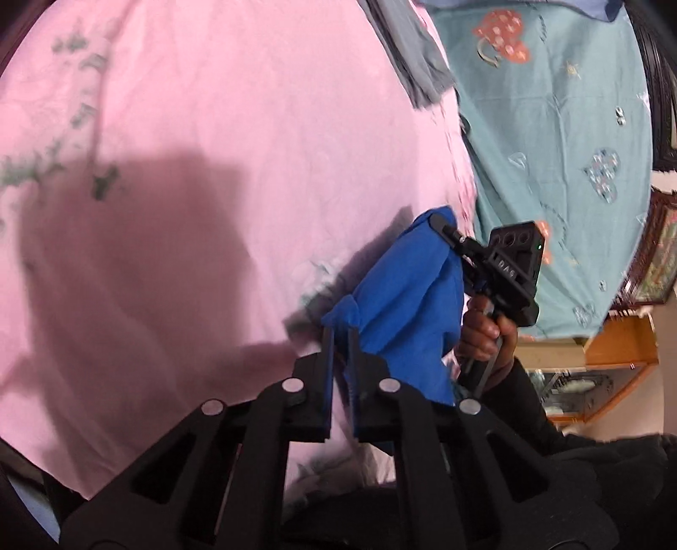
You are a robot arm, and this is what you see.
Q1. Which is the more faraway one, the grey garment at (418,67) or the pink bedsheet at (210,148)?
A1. the grey garment

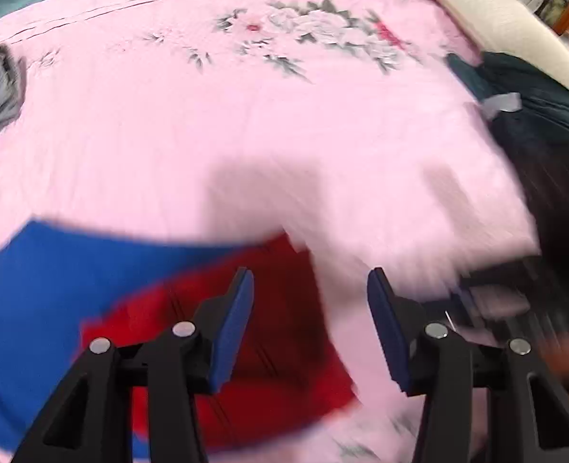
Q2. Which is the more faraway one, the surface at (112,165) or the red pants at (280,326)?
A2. the surface at (112,165)

